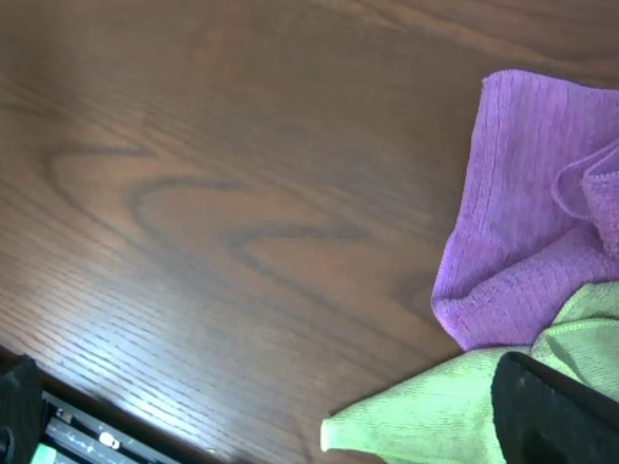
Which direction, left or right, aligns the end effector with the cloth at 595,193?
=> Right
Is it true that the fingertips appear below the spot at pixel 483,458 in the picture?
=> No
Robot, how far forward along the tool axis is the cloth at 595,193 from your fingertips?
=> Approx. 20.1 centimetres
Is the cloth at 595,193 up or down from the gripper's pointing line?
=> Down
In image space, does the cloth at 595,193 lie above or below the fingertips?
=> Above
